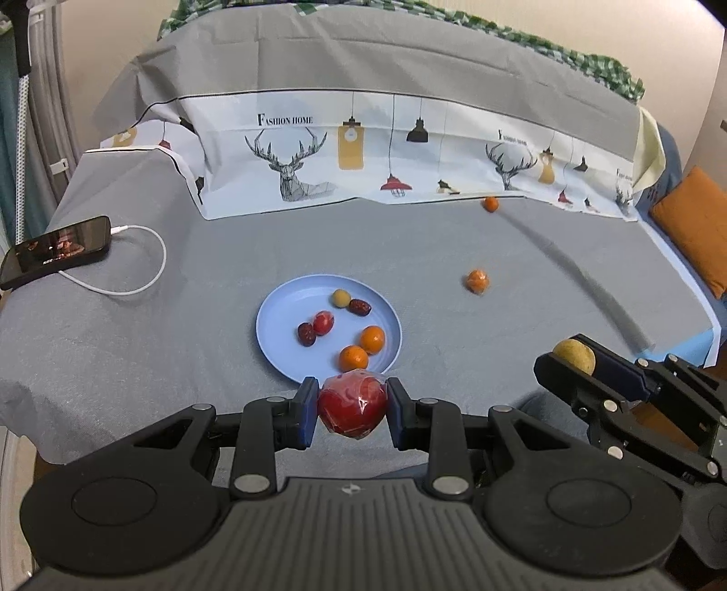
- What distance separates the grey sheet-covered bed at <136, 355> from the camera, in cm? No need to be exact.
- I'd say 29 centimetres.
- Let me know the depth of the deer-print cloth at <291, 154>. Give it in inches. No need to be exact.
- About 28 inches.
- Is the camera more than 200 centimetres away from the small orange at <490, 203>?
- no
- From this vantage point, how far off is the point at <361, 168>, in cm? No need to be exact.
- About 77 centimetres from the camera.
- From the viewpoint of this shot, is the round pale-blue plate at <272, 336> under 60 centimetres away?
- yes
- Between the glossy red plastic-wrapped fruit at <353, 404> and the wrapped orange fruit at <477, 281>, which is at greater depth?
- It's the wrapped orange fruit.
